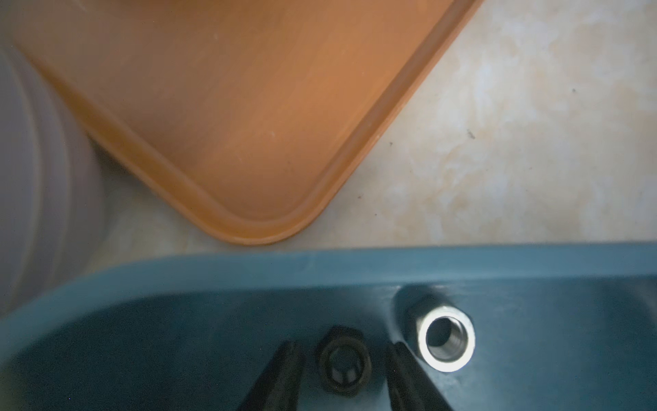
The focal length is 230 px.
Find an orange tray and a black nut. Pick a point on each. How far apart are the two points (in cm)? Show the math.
Orange tray: at (240, 99), depth ≈ 9.8 cm
Black nut: at (343, 358), depth ≈ 9.3 cm
Offset in the image plane ≈ 11.0 cm
Depth offset = 9.8 - 9.3 = 0.5 cm
Total distance = √(offset in the image plane² + depth offset²) = √(11.0² + 0.5²) = 11.0 cm
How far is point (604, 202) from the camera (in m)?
0.108
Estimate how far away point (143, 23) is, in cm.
9.8
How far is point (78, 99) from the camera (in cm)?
9.4
